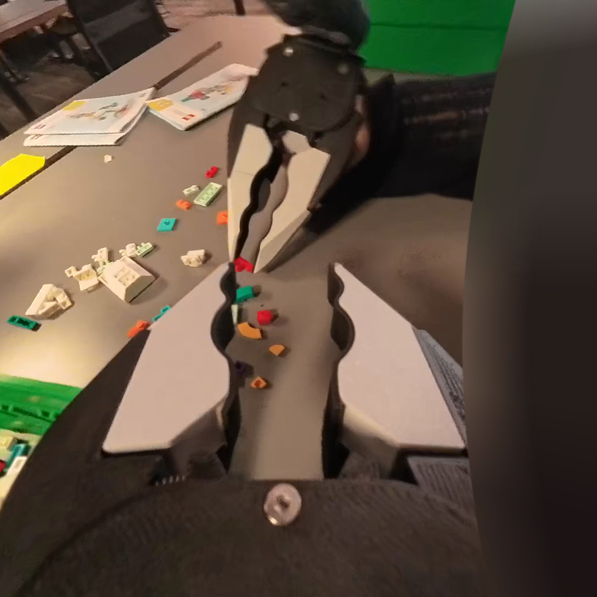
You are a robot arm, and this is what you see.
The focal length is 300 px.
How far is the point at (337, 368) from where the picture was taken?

8.1 cm.

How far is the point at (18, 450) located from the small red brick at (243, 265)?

19.9 cm.

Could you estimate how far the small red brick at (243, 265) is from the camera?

25.5 cm.

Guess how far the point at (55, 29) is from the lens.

155.7 cm.

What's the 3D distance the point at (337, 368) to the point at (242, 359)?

14.8 cm.

